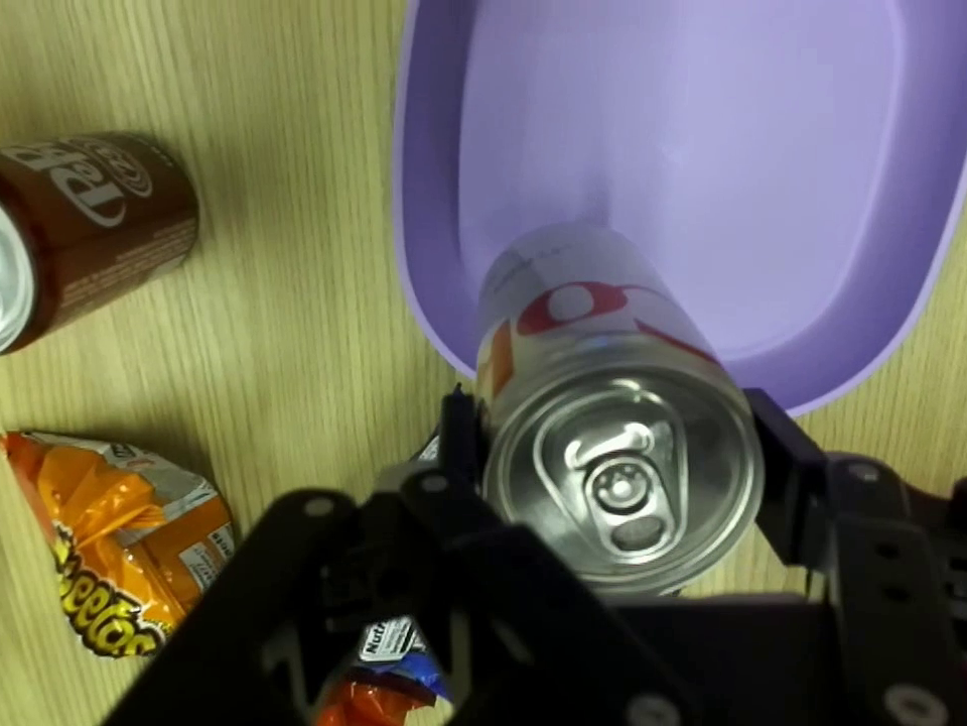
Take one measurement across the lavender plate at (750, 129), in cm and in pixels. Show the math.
True span ≈ 18.4 cm
Edges: (394, 207), (960, 207)
Apparent span = 960 - 394 = 566 px
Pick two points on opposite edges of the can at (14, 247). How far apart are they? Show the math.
True span ≈ 5.6 cm
Edges: (5, 144), (24, 345)
Apparent span = √((24 - 5)² + (345 - 144)²) = 202 px
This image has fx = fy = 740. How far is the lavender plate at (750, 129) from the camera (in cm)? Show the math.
Distance = focal length × true span / apparent span = 740 × 18.4 / 566 = 24.1 cm
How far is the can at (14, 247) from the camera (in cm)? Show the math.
Distance = focal length × true span / apparent span = 740 × 5.6 / 202 = 20.5 cm
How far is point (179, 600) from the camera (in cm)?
28.4
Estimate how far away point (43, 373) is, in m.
0.315
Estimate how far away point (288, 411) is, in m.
0.313
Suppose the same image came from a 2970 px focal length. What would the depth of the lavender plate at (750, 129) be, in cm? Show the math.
Distance = focal length × true span / apparent span = 2970 × 18.4 / 566 = 96.6 cm
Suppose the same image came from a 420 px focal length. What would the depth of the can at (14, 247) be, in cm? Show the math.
Distance = focal length × true span / apparent span = 420 × 5.6 / 202 = 11.6 cm
